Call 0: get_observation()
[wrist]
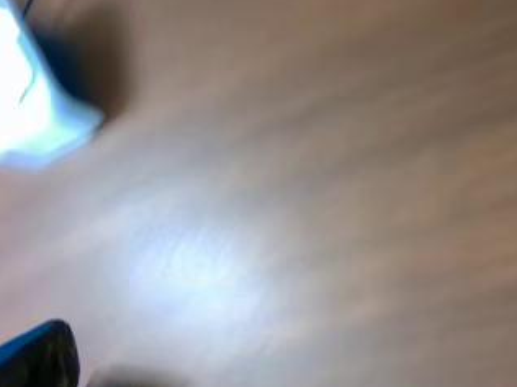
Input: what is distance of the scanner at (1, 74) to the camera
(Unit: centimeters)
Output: ~45 cm
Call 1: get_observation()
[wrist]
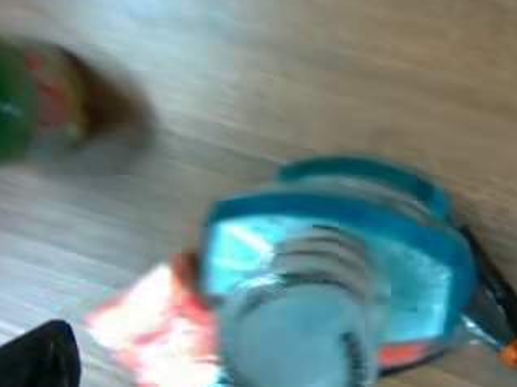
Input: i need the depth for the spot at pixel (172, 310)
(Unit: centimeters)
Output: ~26 cm
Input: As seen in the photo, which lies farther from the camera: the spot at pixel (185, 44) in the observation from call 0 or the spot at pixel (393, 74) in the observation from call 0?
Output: the spot at pixel (185, 44) in the observation from call 0
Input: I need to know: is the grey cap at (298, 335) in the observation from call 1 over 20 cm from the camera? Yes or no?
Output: no
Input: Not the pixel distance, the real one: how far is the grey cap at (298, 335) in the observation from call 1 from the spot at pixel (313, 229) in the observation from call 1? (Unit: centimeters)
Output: ~4 cm
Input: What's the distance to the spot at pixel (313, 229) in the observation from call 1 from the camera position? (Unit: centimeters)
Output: ~13 cm
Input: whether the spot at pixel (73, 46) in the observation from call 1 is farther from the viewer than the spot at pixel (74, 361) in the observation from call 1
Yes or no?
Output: yes
